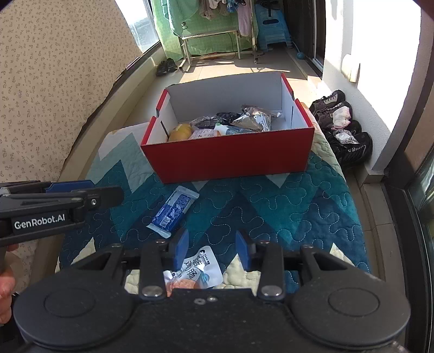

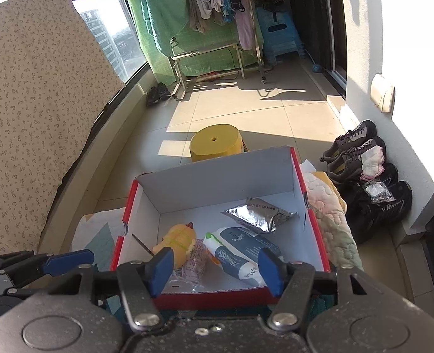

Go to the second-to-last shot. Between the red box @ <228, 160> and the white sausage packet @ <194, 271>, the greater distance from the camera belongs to the red box.
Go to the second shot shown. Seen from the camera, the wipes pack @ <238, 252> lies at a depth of 30 cm.
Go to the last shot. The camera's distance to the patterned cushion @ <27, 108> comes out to 63 cm.
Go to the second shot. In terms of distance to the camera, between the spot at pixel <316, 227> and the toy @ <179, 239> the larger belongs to the toy @ <179, 239>.
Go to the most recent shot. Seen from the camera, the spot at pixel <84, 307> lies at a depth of 5 cm.
